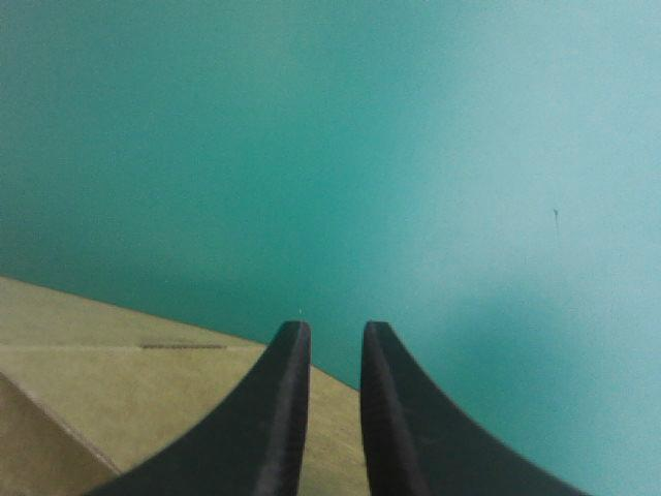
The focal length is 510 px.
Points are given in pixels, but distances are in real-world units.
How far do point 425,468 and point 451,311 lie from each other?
0.687ft

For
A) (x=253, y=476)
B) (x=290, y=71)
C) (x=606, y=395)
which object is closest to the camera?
(x=253, y=476)

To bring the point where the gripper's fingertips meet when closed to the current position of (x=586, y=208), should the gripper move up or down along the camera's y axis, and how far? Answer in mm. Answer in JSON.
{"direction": "up", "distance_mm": 40}

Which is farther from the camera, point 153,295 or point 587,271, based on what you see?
point 153,295

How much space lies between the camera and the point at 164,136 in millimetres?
345

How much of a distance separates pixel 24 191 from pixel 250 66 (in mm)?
201

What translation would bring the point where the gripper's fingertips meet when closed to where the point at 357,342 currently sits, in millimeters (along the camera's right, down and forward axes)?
(14, 33, 160)

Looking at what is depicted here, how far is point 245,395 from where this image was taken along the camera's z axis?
8.5 cm

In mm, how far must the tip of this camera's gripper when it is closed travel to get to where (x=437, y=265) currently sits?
161

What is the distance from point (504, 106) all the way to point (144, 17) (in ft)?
0.84

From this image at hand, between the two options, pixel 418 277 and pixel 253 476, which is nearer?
pixel 253 476

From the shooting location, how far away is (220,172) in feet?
1.07

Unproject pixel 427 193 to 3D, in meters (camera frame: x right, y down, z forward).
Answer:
(0.054, -0.017, 0.280)

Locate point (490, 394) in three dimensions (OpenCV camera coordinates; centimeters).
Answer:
(8.0, 8.5, 25.6)

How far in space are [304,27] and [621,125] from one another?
0.615ft

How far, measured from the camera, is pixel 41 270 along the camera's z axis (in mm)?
370

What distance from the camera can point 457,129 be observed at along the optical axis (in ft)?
0.92

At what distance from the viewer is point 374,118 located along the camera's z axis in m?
0.30

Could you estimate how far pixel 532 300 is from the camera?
0.837 feet

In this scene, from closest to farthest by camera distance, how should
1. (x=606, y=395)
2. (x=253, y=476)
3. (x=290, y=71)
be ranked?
(x=253, y=476) < (x=606, y=395) < (x=290, y=71)

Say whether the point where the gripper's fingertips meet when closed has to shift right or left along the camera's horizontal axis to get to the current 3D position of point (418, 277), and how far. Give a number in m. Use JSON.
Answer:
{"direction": "right", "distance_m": 0.047}

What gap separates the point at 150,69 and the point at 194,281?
152 mm

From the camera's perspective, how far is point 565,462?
0.24m

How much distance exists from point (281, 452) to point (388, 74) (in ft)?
0.85

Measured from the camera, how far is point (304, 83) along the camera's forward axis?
315 mm

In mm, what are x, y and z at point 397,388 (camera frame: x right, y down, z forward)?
(12, 28, 89)

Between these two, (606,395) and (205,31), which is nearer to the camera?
(606,395)
